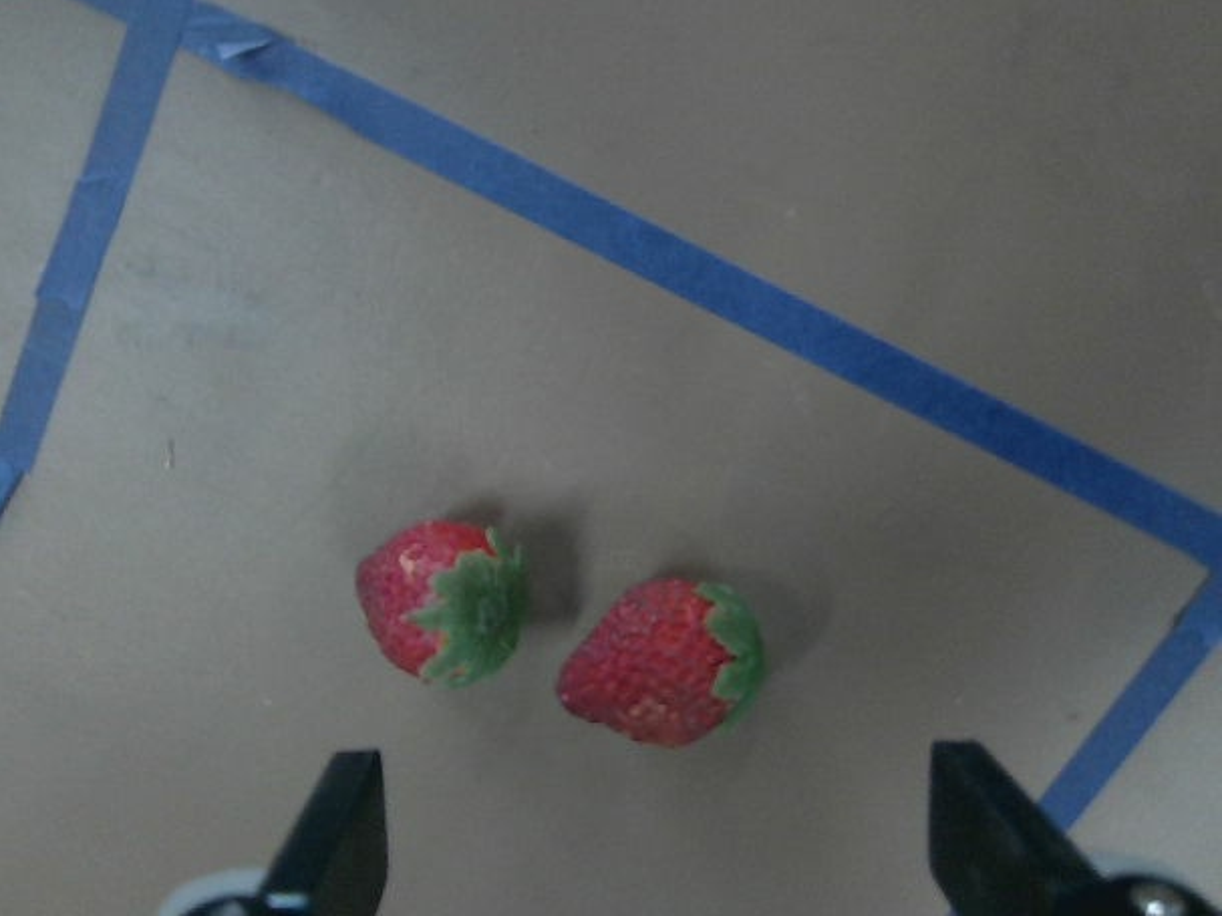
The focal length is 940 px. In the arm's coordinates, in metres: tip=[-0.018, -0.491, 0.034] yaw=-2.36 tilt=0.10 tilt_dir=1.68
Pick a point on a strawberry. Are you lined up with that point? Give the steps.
Strawberry: at (441, 592)
Going straight down, the gripper lands at: (651, 737)
Offset right in the picture ≈ -0.038 m
Offset up in the picture ≈ 0.028 m
Picture right, in the arm's axes = (cos(yaw), sin(yaw)) = (cos(-2.36), sin(-2.36)) = (-0.710, -0.704)
Picture up, in the arm's axes = (-sin(yaw), cos(yaw)) = (0.704, -0.710)
Move = offset right × picture right + offset up × picture up = -0.038 × (-0.710, -0.704) + 0.028 × (0.704, -0.710) = (0.047, 0.007) m
Goal = tip + move = (-0.018, -0.491) + (0.047, 0.007) = (0.029, -0.484) m
Distance to move = √(0.047² + 0.007²) = 0.048 m
Lined up (within 0.02 m)? 0.048 ≥ 0.02, so no
